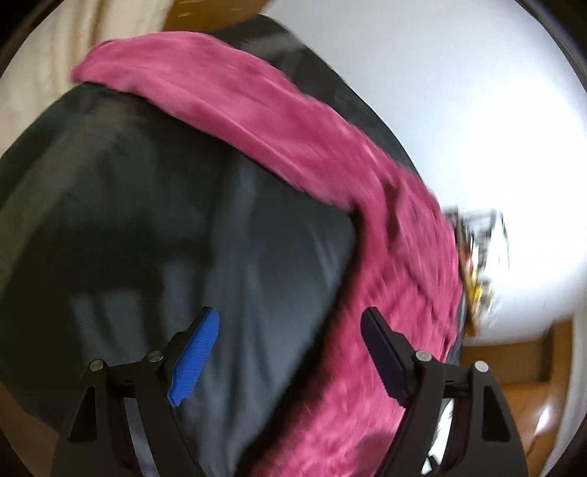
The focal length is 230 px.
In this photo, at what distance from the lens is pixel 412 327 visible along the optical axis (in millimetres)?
314

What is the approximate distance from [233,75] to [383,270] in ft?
0.978

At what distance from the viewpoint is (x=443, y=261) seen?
1.385 feet

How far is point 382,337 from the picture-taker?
8.3 centimetres

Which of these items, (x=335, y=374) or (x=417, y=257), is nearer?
(x=335, y=374)

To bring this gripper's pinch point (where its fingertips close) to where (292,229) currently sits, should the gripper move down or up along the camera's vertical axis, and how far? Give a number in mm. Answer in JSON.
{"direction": "up", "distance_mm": 53}

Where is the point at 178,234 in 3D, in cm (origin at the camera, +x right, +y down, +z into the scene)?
(-8.7, -1.0, 15.9)

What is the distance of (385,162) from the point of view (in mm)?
339

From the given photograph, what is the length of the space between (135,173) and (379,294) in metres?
0.290

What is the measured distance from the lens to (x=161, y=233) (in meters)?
0.151

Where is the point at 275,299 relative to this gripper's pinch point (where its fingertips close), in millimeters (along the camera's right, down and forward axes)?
(-14, 12, 70)

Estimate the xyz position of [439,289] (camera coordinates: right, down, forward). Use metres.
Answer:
(0.307, 0.087, 0.391)

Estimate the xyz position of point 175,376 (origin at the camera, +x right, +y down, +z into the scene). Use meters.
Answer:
(-0.040, 0.044, 0.061)

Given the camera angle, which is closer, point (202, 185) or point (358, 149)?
point (202, 185)

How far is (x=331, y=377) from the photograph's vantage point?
0.659ft

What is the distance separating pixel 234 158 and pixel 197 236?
3.30 inches

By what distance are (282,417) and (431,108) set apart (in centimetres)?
155.7

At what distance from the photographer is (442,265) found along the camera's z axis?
16.30 inches

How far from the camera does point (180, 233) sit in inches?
6.31

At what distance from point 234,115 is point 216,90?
0.118ft

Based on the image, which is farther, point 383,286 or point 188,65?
point 383,286

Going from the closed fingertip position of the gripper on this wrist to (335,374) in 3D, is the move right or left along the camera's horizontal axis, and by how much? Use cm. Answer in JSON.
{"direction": "right", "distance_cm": 4.5}

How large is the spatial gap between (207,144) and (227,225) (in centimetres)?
8.0

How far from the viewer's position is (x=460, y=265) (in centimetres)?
137.7

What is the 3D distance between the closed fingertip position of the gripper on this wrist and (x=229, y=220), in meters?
0.096
